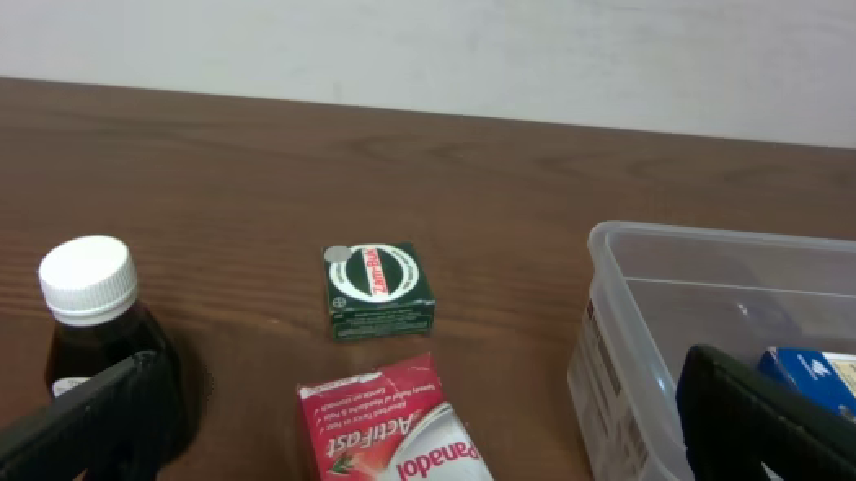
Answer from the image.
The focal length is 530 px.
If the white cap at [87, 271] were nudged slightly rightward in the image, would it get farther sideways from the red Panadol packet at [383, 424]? no
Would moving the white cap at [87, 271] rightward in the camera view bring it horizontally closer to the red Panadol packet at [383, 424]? yes
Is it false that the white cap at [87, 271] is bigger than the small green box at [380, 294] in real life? yes
